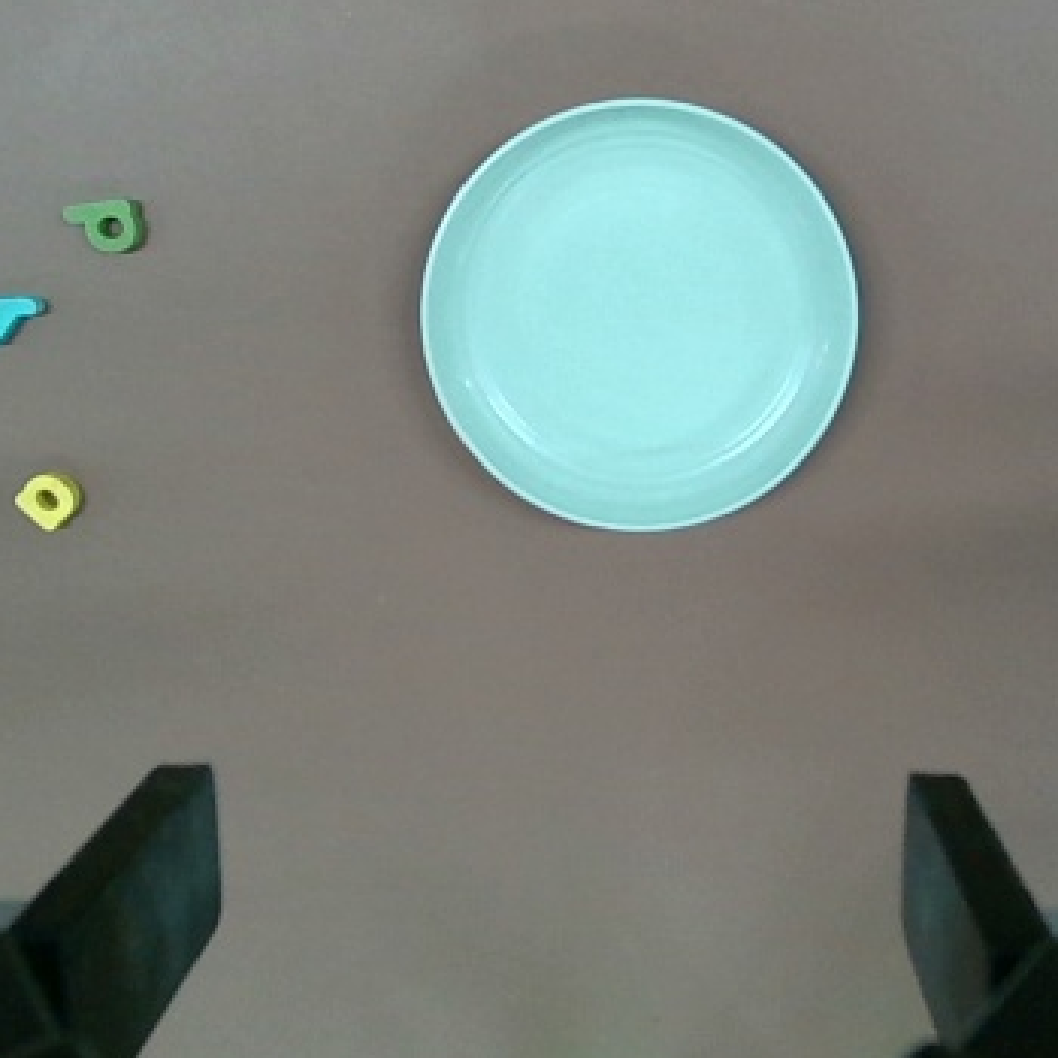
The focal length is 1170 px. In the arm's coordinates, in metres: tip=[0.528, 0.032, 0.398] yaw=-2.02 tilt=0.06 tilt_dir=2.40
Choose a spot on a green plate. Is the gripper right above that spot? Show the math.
Green plate: at (636, 318)
Where the gripper would land: (631, 353)
Error right in the image ≈ 0.002 m
Error up in the image ≈ 0.016 m
Image right, in the arm's axes = (cos(yaw), sin(yaw)) = (cos(-2.02), sin(-2.02)) = (-0.434, -0.901)
Image up, in the arm's axes = (-sin(yaw), cos(yaw)) = (0.901, -0.434)
Move = error right × image right + error up × image up = 0.002 × (-0.434, -0.901) + 0.016 × (0.901, -0.434) = (0.014, -0.009) m
Target = tip + move = (0.528, 0.032) + (0.014, -0.009) = (0.542, 0.023) m
Length of the move = √(0.014² + (-0.009)²) = 0.017 m
Lined up (within 0.02 m)? 0.017 < 0.02, so yes
